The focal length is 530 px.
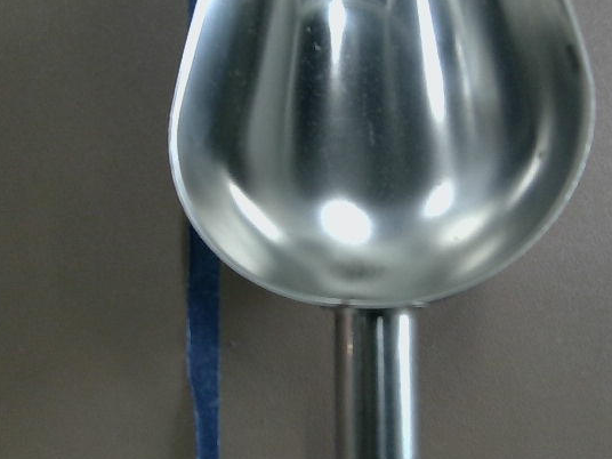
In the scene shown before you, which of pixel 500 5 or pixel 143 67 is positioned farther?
pixel 143 67

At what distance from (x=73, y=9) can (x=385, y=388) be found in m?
0.15

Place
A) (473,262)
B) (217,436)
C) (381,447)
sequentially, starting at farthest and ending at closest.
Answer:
(217,436) → (473,262) → (381,447)

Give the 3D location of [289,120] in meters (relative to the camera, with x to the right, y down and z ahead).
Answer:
(-0.004, -0.030, 0.143)

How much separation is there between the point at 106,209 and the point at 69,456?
7.6cm

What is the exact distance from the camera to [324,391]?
0.16 metres

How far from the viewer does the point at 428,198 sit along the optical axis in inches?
5.28

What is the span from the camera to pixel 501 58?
5.62 inches

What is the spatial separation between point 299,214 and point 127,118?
7.2 cm

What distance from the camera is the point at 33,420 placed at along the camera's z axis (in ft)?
0.54

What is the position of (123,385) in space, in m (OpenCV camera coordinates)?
(-0.056, 0.048, 0.164)

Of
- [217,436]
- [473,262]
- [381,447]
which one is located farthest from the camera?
[217,436]

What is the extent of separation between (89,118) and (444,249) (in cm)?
11.7

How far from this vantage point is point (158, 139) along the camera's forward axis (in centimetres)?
16.9

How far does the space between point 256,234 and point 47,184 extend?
0.08m

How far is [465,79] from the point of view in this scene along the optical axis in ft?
0.46

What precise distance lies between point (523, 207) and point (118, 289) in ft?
0.40

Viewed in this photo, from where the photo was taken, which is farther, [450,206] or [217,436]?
[217,436]

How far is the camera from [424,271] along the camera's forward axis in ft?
0.41

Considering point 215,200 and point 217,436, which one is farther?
point 217,436

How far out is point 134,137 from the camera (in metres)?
0.17

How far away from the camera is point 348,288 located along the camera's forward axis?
122 mm

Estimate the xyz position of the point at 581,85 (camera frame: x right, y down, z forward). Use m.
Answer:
(0.079, -0.041, 0.148)
